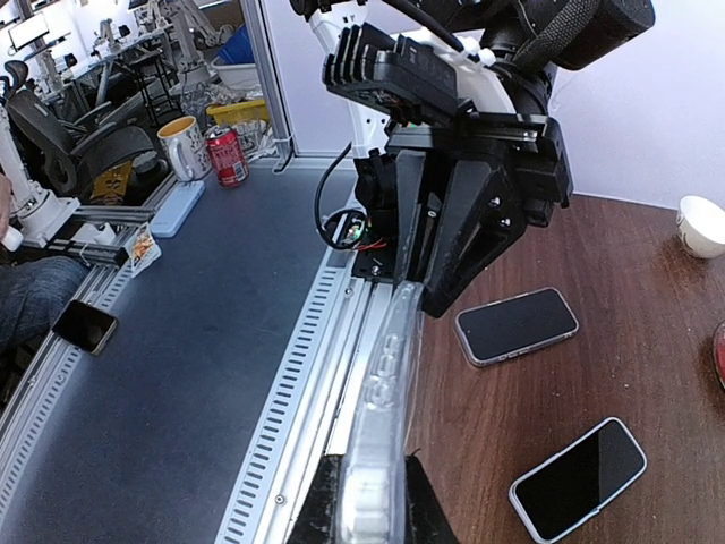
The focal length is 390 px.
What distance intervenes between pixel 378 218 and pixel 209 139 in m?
0.37

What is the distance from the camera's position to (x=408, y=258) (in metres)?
0.18

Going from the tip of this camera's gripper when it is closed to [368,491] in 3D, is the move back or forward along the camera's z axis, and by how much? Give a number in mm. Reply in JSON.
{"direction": "back", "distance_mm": 35}

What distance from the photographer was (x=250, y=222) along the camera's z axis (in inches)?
24.74

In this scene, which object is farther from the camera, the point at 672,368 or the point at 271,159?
the point at 271,159

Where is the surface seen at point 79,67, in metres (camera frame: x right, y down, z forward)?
(-2.597, -1.817, 2.461)

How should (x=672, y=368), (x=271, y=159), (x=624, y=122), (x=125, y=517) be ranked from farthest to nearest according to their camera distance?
(x=271, y=159) → (x=624, y=122) → (x=672, y=368) → (x=125, y=517)

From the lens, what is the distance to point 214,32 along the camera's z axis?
98.4 centimetres

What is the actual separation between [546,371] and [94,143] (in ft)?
6.22

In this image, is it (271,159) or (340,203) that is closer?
(340,203)

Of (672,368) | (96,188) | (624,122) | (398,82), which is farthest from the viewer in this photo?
(96,188)

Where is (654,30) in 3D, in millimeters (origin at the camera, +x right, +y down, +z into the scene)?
(442, -369, 398)

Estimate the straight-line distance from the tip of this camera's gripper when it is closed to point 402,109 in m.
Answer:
0.13

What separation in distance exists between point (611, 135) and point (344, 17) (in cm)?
47.7

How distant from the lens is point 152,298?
1.750 ft

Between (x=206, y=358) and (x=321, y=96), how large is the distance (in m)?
0.49

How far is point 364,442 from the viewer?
6.7 cm

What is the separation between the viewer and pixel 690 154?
0.52m

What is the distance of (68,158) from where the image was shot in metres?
1.38

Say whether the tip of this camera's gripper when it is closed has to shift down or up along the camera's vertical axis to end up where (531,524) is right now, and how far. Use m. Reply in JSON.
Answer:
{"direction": "down", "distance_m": 0.185}

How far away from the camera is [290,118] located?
0.70 m

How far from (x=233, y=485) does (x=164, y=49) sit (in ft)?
13.06

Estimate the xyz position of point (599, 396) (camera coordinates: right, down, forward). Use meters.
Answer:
(0.265, 0.145, 0.369)

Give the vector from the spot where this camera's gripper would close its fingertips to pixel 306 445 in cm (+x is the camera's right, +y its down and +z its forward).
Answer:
(-6.7, 13.2, 28.3)

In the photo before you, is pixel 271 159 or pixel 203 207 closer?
pixel 203 207

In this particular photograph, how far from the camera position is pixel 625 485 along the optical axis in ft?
0.95

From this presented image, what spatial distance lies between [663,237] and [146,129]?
363.9 cm
